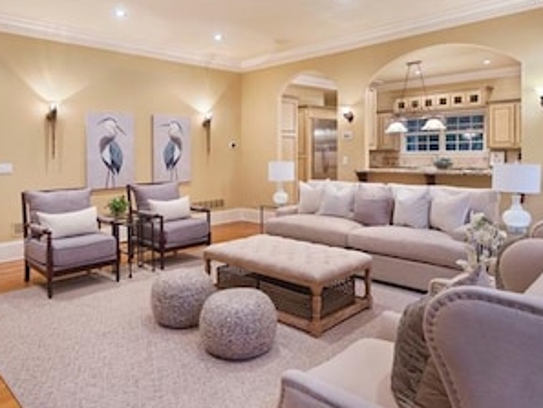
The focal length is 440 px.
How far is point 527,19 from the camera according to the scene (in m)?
5.02

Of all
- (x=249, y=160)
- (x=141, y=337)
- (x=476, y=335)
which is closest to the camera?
(x=476, y=335)

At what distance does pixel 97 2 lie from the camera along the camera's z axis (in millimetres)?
4584

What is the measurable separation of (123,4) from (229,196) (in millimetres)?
4035

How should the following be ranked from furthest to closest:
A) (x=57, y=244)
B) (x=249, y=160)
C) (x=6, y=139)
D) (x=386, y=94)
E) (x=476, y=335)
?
(x=386, y=94) > (x=249, y=160) > (x=6, y=139) > (x=57, y=244) > (x=476, y=335)

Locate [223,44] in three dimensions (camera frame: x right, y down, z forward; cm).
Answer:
(-77, -246, 667)

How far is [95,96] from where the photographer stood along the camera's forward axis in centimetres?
588

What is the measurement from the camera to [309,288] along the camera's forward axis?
10.9 feet

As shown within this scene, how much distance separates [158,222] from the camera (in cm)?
501

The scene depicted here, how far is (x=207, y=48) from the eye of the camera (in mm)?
6845

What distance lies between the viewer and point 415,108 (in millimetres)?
9616

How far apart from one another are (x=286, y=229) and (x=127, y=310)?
2.13 meters

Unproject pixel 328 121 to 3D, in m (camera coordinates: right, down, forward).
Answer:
(1.22, -1.90, 10.21)

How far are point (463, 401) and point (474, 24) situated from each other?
5316 millimetres

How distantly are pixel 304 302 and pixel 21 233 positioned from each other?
3909 millimetres

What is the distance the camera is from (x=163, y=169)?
678 cm

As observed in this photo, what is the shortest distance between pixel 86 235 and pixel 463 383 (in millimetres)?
4024

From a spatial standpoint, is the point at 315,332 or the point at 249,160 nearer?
the point at 315,332

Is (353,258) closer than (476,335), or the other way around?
(476,335)

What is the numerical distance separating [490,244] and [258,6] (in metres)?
3.96

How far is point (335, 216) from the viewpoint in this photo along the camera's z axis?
5.37 meters

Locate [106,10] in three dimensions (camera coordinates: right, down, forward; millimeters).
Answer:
(-1912, -2233, 4824)

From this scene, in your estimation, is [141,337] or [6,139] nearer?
[141,337]
